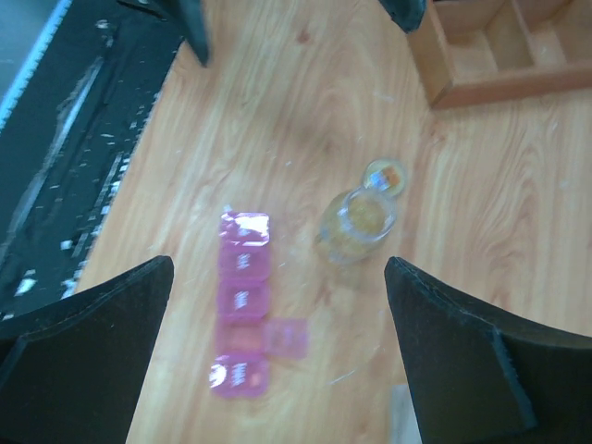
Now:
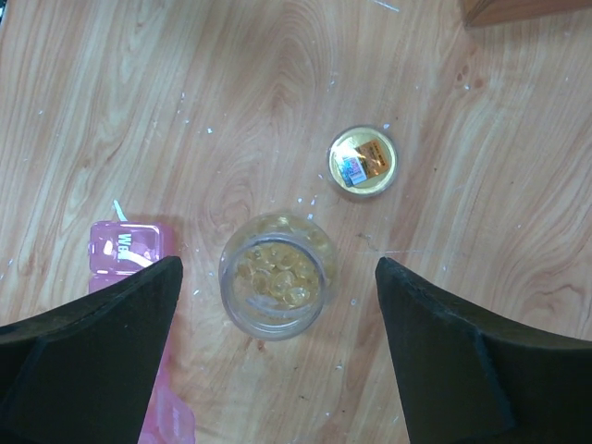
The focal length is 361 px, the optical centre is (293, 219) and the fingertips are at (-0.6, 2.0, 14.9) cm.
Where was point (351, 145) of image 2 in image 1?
[379, 168]
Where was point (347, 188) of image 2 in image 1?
[378, 192]
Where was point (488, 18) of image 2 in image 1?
[443, 105]
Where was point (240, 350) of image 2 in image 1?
[313, 304]
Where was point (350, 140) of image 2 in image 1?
[377, 165]
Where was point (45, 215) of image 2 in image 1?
[177, 215]
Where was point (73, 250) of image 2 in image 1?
[197, 237]
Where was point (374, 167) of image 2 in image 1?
[393, 181]
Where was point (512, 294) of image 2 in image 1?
[482, 258]
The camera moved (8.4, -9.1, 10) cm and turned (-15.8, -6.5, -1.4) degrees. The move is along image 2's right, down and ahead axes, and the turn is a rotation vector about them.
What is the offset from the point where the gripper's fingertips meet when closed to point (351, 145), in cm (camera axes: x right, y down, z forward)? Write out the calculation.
In image 1: (379, 168)
Lens distortion: small
Corrected for the turn = (379, 168) rotated by (15.8, 6.5, 1.4) degrees = (436, 58)
Parallax in y = 58 - 145 = -87 px
Pixels from centre = 58 - 219 = -161 px
Depth = (focal length * move down - pixels from centre * move ahead) / parallax = (361 * (-9.1) - (-161) * 10) / (-87) = (-3285.1 - (-1610)) / (-87) = -1675.1 / (-87) = 19.3 cm
Right of the camera = (x - centre x) * depth / focal length = (351 - 293) * 19.3 / 361 = 3.1 cm
Down from the camera = (y - centre y) * depth / focal length = (145 - 219) * 19.3 / 361 = -4.0 cm
From the fingertips = (right, down, depth) - fingertips = (3.1, -4.0, 19.3) - (-0.6, 2.0, 14.9) = (3.7, -6.0, 4.4) cm
Would the fingertips close on that exact spot? no
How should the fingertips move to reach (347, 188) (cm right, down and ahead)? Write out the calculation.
In image 1: (378, 192)
Lens distortion: small
Corrected for the turn = (378, 192) rotated by (15.8, 6.5, 1.4) degrees = (432, 87)
Parallax in y = 87 - 188 = -101 px
Pixels from centre = 87 - 219 = -132 px
Depth = (focal length * move down - pixels from centre * move ahead) / parallax = (361 * (-9.1) - (-132) * 10) / (-101) = (-3285.1 - (-1320)) / (-101) = -1965.1 / (-101) = 19.5 cm
Right of the camera = (x - centre x) * depth / focal length = (347 - 293) * 19.5 / 361 = 2.9 cm
Down from the camera = (y - centre y) * depth / focal length = (188 - 219) * 19.5 / 361 = -1.7 cm
From the fingertips = (right, down, depth) - fingertips = (2.9, -1.7, 19.5) - (-0.6, 2.0, 14.9) = (3.5, -3.7, 4.6) cm
Would the fingertips close on that exact spot? no
